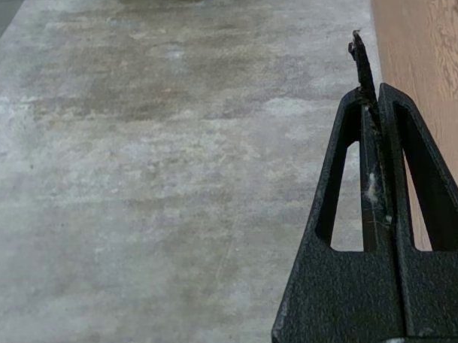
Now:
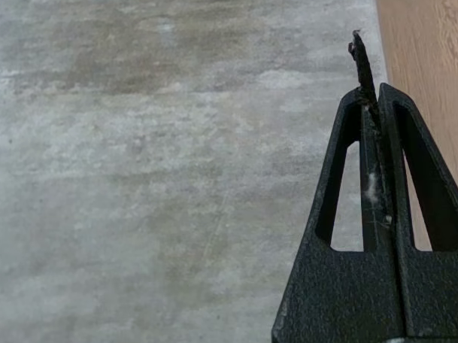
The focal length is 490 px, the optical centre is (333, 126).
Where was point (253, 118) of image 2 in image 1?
[260, 145]
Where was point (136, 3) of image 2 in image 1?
[147, 29]
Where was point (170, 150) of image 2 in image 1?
[182, 175]
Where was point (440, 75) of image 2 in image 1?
[436, 103]
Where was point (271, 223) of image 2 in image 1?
[278, 248]
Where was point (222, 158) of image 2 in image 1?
[232, 184]
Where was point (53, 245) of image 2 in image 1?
[75, 268]
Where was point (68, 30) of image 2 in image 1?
[83, 56]
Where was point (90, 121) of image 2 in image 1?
[106, 147]
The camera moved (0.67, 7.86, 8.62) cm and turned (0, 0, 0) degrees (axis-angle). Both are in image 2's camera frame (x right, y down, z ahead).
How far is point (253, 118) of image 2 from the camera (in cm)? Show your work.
Same point in image 1: (260, 145)
Lens distortion: small
Corrected for the turn = (260, 145) rotated by (0, 0, 0) degrees = (260, 145)
Parallax in y = 145 − 118 = 27 px
Pixels from centre = 145 − 126 = 19 px
Depth = (focal length × move down − pixels from centre × move ahead) ÷ parallax = (490 × 7.86 − 19 × 8.62) ÷ 27 = (3851.4 − 163.78) ÷ 27 = 3687.62 ÷ 27 = 136.6 cm
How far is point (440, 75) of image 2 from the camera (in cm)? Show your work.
Same point in image 1: (436, 103)
Lens distortion: small
Corrected for the turn = (436, 103) rotated by (0, 0, 0) degrees = (436, 103)
Parallax in y = 103 − 75 = 28 px
Pixels from centre = 103 − 126 = -23 px
Depth = (focal length × move down − pixels from centre × move ahead) ÷ parallax = (490 × 7.86 − (-23) × 8.62) ÷ 28 = (3851.4 − (-198.26)) ÷ 28 = 4049.66 ÷ 28 = 144.6 cm
